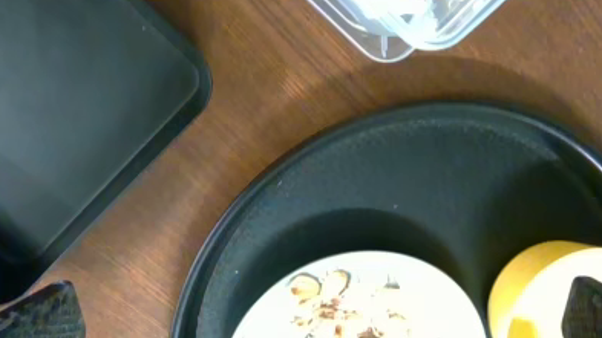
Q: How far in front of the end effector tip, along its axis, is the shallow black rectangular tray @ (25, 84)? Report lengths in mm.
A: Close to 203 millimeters.
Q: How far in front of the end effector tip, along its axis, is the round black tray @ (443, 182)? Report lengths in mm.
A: Close to 225 millimeters.
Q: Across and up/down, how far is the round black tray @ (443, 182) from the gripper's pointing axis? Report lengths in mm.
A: Aligning the claw with the round black tray @ (443, 182) in the gripper's own frame takes 80 millimeters to the right and 113 millimeters down.
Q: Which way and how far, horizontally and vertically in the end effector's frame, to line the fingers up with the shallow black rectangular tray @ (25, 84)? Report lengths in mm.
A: You'd move 179 millimeters to the left and 32 millimeters down.
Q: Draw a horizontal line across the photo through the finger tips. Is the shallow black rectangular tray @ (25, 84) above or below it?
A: The shallow black rectangular tray @ (25, 84) appears above the finger tips in the photo.
